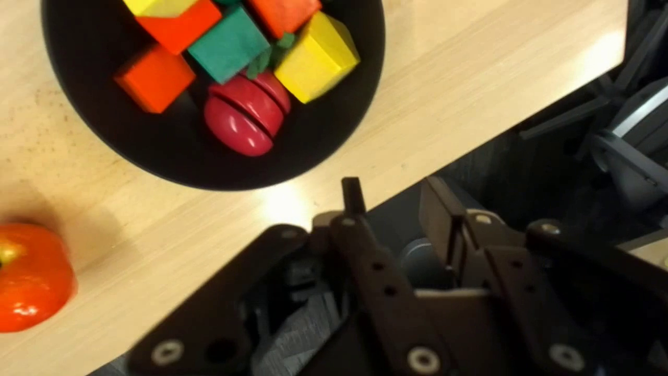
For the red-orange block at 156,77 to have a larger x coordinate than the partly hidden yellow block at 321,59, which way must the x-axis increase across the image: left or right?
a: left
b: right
a: left
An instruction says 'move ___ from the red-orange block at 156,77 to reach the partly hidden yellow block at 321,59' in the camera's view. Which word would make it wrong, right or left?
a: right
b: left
b: left
